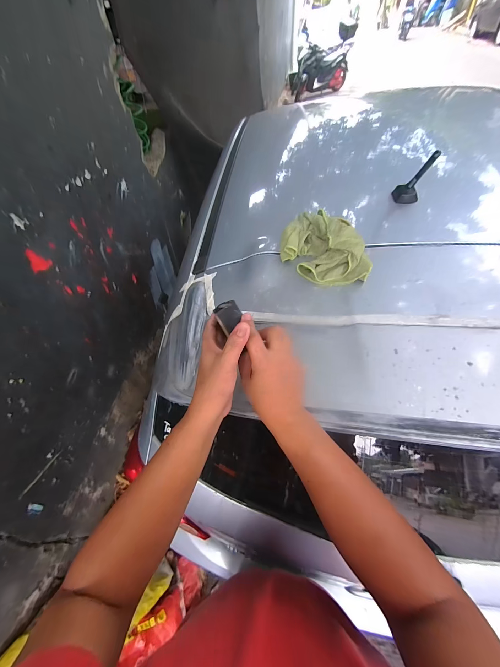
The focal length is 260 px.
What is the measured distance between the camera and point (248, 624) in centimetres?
28.1

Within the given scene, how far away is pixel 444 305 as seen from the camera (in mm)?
448

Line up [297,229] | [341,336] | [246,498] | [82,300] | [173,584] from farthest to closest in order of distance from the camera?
[173,584], [82,300], [246,498], [297,229], [341,336]

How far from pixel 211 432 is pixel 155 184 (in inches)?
67.57

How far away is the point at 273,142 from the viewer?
2347 millimetres

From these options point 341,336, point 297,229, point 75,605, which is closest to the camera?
point 75,605

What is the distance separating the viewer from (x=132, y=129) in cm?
131.4

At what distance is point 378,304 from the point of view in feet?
1.523

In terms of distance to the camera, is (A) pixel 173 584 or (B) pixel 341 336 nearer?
(B) pixel 341 336

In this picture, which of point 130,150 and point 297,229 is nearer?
point 297,229

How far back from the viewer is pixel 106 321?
4.249 feet

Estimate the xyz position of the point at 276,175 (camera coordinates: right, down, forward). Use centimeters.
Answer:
(22.9, -136.7, 223.1)

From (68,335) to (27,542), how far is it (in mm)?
796

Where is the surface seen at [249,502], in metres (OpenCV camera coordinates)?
(-0.001, 0.397, 0.604)

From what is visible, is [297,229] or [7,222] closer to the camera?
[297,229]

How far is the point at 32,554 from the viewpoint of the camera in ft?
3.270

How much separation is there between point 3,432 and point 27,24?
1269 millimetres

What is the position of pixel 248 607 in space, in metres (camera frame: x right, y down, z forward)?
(-0.002, 0.326, 0.307)

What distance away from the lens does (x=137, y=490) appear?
0.315 meters

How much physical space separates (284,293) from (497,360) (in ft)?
1.202

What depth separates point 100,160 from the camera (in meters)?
1.133

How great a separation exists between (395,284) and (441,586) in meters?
0.412

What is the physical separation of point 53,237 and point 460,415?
1.268 meters
